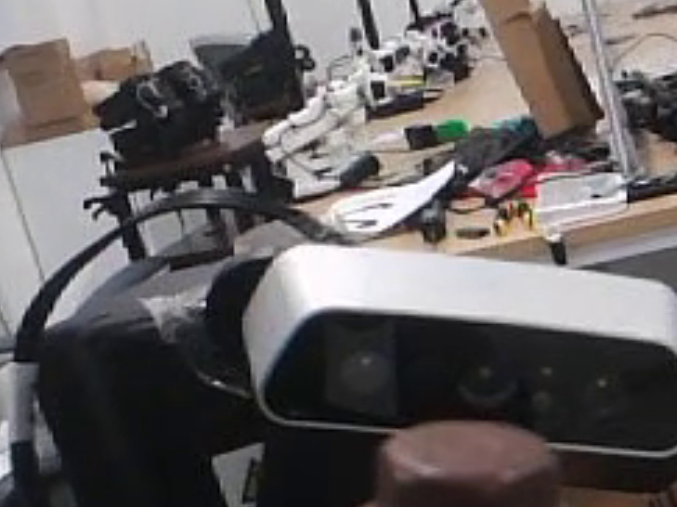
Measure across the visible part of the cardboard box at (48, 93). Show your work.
Real size: about 25.9 cm
Opposite edges: (32, 46), (57, 120)
Size in the image = sqrt((57 - 32)^2 + (120 - 46)^2) = 78 px
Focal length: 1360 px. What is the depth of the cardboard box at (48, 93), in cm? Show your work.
Depth = focal length * real size / size in the image = 1360 * 25.9 / 78 = 451.6 cm
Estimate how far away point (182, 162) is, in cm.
268.9
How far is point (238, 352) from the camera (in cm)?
24.0
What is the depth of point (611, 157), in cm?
204.7
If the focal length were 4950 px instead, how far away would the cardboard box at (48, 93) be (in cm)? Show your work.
Depth = focal length * real size / size in the image = 4950 * 25.9 / 78 = 1643.7 cm
